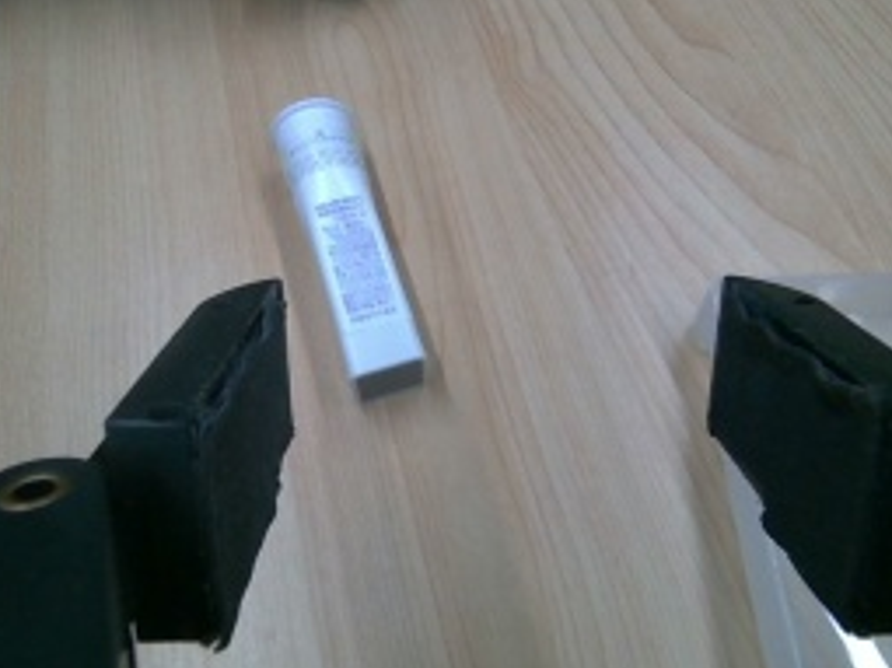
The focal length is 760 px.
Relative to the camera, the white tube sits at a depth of 8.0 inches.
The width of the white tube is 0.8 inches.
